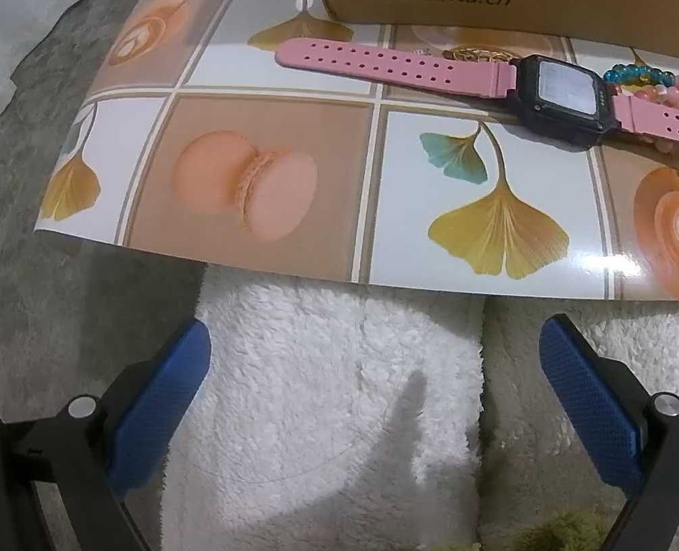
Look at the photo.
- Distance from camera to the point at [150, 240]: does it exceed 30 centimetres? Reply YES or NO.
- NO
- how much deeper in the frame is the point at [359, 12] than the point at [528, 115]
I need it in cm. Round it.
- 3 centimetres more distance.
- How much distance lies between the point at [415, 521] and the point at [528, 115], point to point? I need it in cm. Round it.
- They're about 17 centimetres apart.
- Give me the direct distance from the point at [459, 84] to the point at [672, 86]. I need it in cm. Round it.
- ~13 centimetres
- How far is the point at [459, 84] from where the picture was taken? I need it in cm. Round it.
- About 16 centimetres from the camera.
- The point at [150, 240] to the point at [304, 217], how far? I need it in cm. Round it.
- Best guess: 6 centimetres.
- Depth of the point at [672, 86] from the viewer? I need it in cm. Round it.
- That's 15 centimetres.
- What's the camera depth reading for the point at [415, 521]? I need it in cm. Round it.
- I'd estimate 15 centimetres.
